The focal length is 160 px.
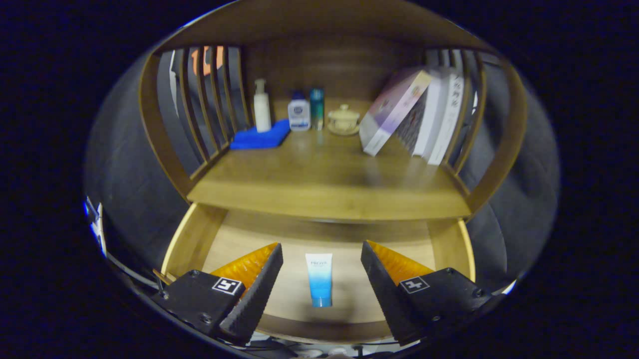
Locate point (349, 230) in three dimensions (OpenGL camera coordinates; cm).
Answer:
(5.0, -11.1, -30.3)

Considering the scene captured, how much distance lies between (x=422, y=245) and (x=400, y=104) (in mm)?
318

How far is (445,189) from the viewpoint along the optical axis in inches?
9.25

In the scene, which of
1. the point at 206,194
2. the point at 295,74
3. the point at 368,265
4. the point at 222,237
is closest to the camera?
the point at 368,265

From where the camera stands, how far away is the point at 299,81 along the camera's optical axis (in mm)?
355

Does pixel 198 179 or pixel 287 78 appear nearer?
pixel 198 179

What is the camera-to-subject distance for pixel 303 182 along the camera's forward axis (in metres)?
0.263

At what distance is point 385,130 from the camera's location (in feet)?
0.925

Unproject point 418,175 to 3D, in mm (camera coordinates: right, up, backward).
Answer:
(181, 14, -270)

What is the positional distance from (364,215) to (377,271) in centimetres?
11.7

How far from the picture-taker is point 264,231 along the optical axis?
0.298m

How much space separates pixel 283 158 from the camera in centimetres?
32.1

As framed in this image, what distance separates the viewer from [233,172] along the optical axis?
286 mm

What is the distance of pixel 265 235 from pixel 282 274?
0.327 ft

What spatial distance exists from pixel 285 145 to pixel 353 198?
8.99 inches

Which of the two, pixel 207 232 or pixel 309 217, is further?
pixel 207 232

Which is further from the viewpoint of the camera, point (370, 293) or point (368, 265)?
point (370, 293)

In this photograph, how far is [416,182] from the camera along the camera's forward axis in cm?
25.3

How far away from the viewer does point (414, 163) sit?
0.301 meters

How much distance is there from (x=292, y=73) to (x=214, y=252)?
539mm

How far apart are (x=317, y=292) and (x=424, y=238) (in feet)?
0.795

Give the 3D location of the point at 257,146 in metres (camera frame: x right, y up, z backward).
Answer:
(-0.162, 0.097, -0.358)

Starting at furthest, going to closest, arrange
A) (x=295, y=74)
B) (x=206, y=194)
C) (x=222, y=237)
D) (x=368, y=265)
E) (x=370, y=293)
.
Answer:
1. (x=295, y=74)
2. (x=222, y=237)
3. (x=206, y=194)
4. (x=370, y=293)
5. (x=368, y=265)
